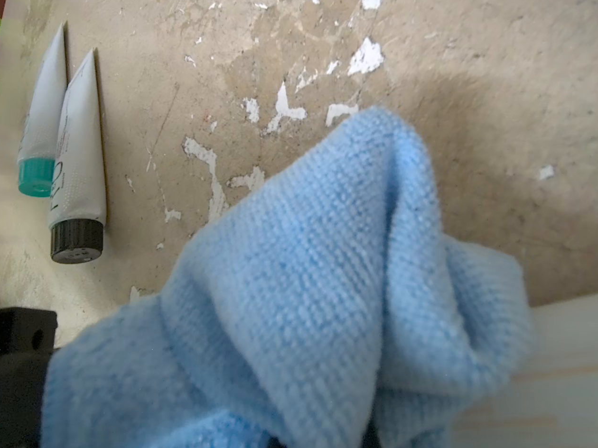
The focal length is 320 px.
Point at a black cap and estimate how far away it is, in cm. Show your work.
Position in the image: (79, 233)
Edge pixels: (77, 219), (77, 263)
Apparent size = 263 - 219 = 44 px
Real size ≈ 2.8 cm
Distance = focal length · real size / apparent size = 320 · 2.8 / 44 = 20.4 cm
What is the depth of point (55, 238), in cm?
20.2
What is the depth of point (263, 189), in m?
0.09
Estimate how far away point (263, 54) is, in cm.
16.4
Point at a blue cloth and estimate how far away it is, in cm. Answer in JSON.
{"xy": [332, 266], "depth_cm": 7.1}
